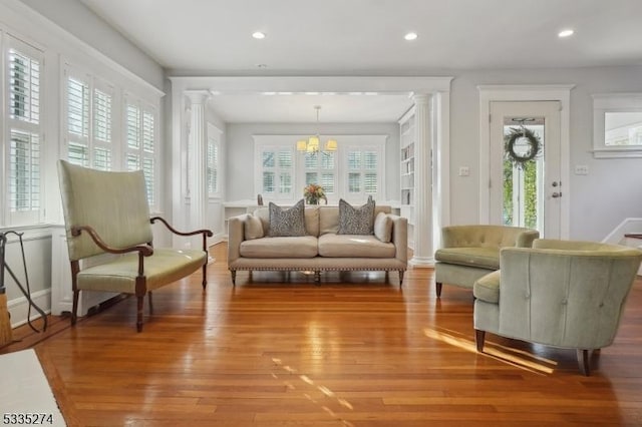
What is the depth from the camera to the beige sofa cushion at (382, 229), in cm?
415.2
